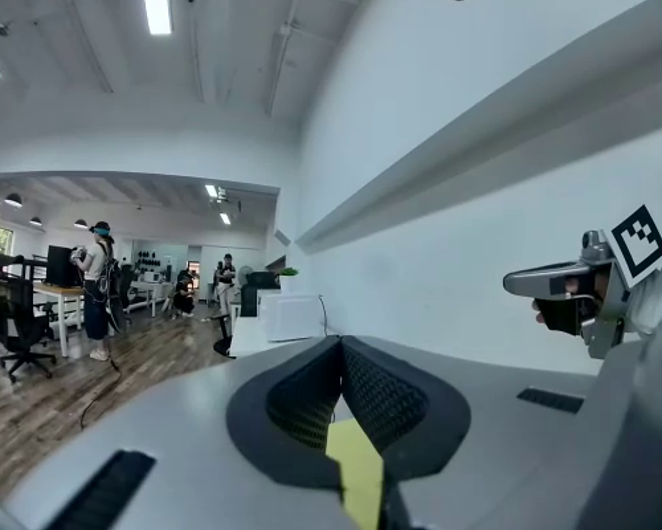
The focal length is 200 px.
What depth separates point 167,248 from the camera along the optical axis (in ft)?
16.022

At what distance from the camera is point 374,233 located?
3.234 ft

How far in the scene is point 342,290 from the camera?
1320 millimetres

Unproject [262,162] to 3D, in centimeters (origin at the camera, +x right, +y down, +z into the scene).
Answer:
(-81.0, -118.6, 208.7)

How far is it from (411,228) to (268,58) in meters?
2.309

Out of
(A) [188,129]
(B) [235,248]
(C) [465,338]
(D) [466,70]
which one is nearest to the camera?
(D) [466,70]

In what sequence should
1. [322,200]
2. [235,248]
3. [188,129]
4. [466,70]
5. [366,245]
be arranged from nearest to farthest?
[466,70], [366,245], [322,200], [188,129], [235,248]

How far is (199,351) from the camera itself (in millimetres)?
2437

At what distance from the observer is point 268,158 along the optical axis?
83.21 inches

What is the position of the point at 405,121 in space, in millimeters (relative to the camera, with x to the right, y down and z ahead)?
(244, -462, 525)

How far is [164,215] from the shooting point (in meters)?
4.572

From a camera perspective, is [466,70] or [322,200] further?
[322,200]

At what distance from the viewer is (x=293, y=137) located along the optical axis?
7.359 ft

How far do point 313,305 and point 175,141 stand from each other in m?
2.409

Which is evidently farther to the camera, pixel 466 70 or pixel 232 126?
pixel 232 126

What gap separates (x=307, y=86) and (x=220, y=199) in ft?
10.541

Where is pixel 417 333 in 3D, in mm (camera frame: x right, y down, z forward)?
(317, 258, 698)

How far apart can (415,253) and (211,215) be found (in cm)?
570.5

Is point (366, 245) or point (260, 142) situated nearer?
point (366, 245)

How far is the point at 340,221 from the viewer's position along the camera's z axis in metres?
1.321

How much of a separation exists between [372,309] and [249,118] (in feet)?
8.610

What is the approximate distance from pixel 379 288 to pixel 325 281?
751mm

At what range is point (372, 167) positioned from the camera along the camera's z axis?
71.0 centimetres
